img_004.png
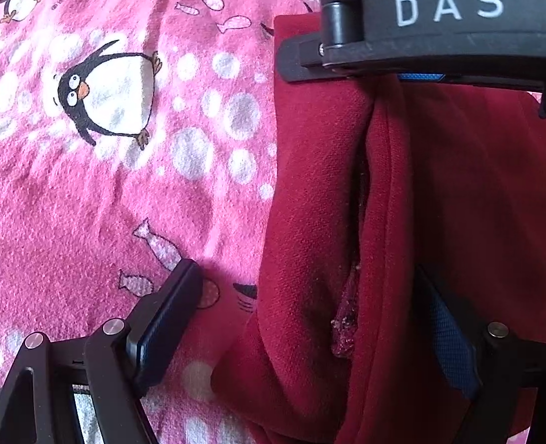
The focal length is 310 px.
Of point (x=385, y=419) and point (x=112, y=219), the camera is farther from point (x=112, y=219).
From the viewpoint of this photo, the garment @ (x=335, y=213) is 87 millimeters away.
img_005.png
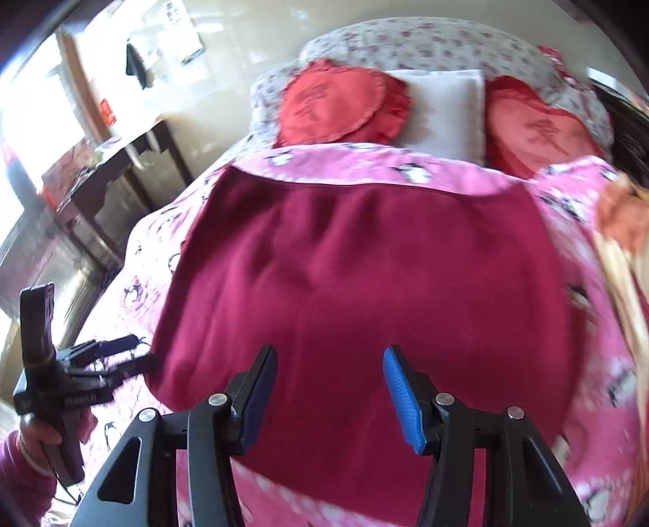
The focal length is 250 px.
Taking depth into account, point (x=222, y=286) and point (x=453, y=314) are 202 millimeters apart.
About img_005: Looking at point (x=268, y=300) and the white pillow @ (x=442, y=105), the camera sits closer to point (x=268, y=300).
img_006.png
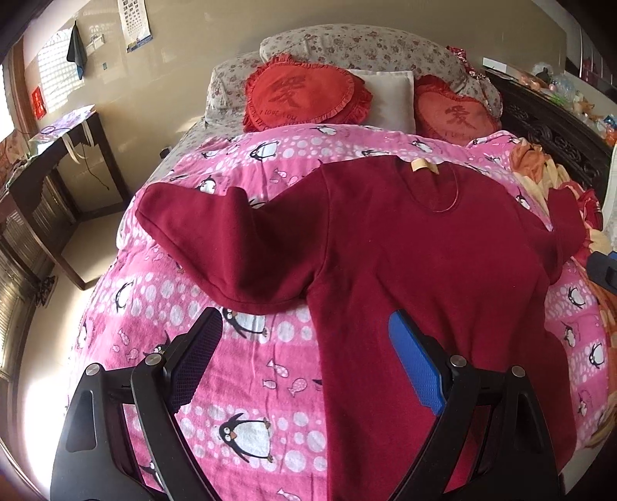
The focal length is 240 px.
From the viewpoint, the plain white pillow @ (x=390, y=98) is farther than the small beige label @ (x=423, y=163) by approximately 339 millimeters.
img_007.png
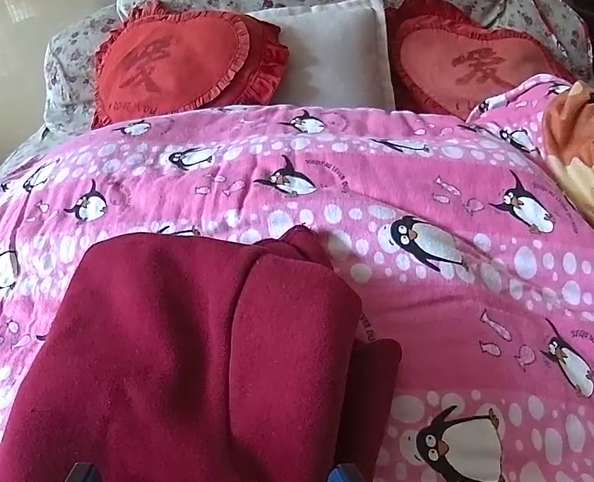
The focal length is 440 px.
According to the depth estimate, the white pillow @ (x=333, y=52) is 783 millimeters from the camera.
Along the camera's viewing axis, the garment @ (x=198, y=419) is 173 millimeters out.
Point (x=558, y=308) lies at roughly 287 millimeters from the camera.
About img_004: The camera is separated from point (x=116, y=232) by 106 millimeters.
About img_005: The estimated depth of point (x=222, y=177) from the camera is 246 millimeters.
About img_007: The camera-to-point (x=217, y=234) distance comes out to 328 millimeters.
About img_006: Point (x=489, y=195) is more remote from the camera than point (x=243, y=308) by 48 millimeters.
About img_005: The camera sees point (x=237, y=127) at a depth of 1163 millimeters.
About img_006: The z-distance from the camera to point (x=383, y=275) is 267 millimeters.
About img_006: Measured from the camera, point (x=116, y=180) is 1276 millimeters away.
